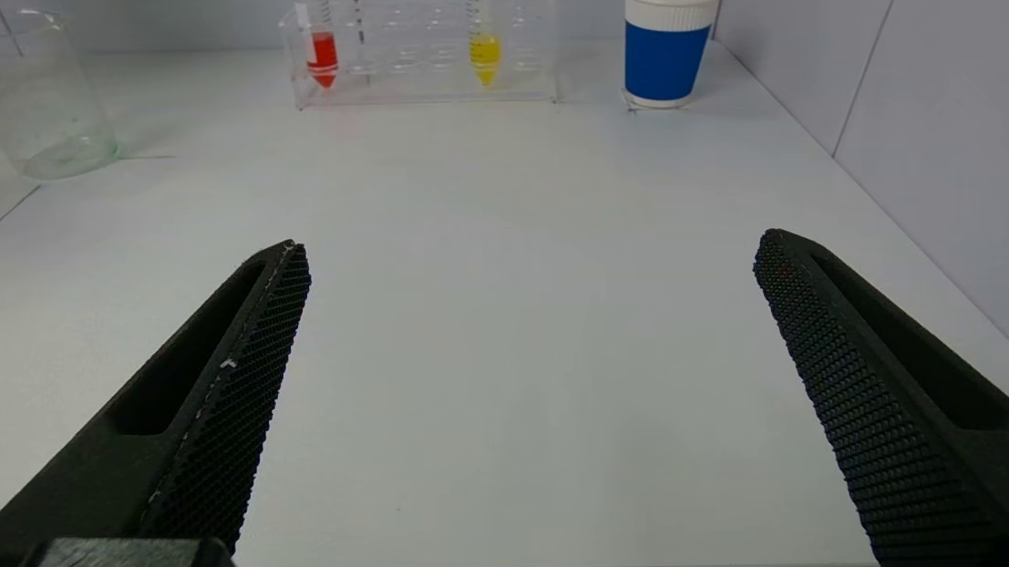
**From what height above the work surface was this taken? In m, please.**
0.210 meters.

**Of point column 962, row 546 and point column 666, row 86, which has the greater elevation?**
Point column 962, row 546.

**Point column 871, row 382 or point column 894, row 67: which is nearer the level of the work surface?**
Point column 894, row 67.

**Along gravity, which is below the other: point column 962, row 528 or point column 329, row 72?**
Point column 329, row 72.

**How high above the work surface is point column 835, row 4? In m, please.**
0.091 meters.

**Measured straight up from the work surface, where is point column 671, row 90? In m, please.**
0.020 meters.

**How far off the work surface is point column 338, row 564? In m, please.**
0.000 meters.

